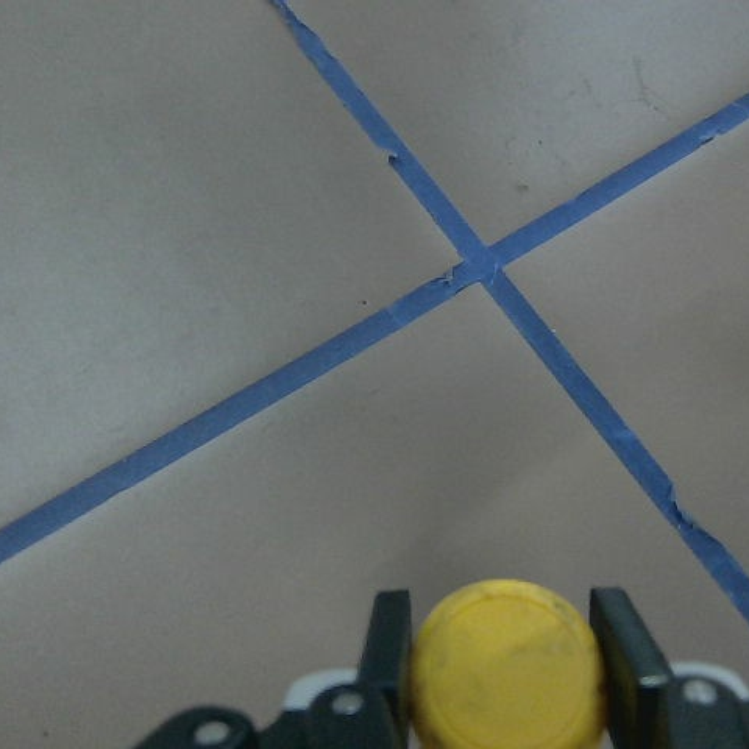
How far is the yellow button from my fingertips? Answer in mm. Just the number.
26
